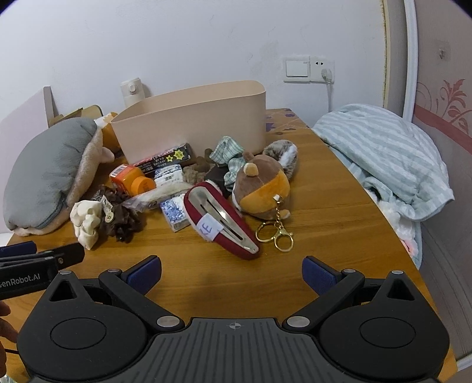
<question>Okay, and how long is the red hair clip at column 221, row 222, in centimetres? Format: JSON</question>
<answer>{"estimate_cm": 9.8}</answer>
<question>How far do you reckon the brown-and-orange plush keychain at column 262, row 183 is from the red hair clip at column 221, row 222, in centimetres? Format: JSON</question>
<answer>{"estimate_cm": 6.0}</answer>
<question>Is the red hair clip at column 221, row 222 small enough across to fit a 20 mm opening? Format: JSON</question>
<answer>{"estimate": false}</answer>
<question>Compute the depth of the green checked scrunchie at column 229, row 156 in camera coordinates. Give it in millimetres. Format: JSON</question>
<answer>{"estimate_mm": 284}</answer>
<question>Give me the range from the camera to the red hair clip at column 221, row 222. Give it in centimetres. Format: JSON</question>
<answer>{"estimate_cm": 23.3}</answer>
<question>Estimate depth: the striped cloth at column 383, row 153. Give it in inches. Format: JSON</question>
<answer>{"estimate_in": 14.3}</answer>
